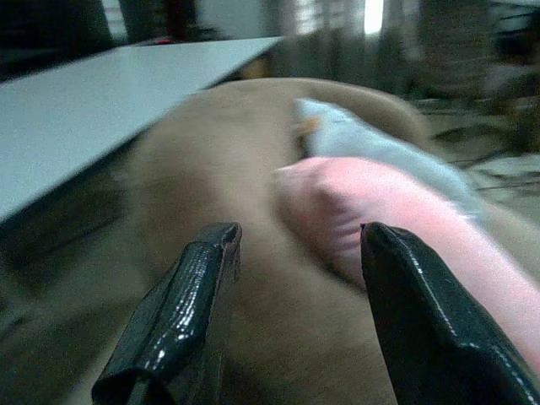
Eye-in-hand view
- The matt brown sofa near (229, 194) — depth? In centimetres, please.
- 39.2 cm.
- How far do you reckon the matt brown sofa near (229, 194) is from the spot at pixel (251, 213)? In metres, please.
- 0.038 m.
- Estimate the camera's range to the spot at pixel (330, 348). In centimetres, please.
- 25.6 cm.
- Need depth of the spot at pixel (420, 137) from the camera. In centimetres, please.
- 83.0 cm.
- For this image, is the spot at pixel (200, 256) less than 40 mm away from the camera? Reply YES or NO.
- NO.
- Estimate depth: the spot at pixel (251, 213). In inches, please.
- 14.8 in.
